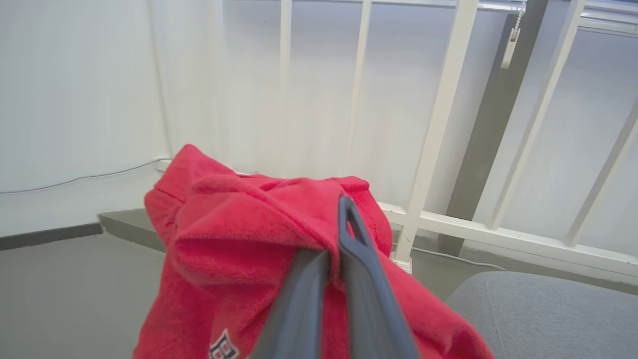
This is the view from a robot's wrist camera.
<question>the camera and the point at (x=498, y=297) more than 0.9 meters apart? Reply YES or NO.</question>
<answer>NO</answer>
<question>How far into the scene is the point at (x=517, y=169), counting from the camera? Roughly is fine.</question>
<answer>About 0.61 meters from the camera.</answer>
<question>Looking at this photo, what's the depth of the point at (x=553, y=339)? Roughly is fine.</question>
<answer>Depth: 0.30 meters.</answer>
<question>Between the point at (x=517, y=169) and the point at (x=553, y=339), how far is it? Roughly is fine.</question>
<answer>Around 0.42 meters.</answer>
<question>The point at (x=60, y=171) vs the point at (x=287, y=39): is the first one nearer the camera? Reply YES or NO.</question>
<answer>NO</answer>
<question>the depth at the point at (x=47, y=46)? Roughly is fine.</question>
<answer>Looks like 0.68 meters.</answer>
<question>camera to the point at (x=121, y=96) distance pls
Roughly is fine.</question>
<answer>0.81 meters, roughly.</answer>
